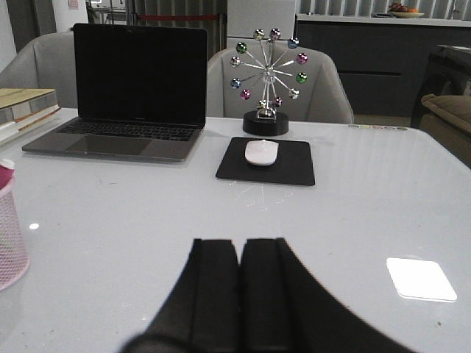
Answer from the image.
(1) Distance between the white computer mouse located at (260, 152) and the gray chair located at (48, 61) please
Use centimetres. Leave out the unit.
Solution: 88.9
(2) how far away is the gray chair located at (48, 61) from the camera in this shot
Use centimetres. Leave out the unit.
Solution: 116.9
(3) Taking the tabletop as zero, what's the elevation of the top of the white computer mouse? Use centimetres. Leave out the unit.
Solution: 2.7
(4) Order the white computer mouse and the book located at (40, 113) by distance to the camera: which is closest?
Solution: white computer mouse
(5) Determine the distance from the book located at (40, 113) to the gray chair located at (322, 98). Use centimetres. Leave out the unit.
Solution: 67.4
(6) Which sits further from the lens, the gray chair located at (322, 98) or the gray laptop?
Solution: gray chair
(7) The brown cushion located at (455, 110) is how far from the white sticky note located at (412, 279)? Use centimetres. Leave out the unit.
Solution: 121.5
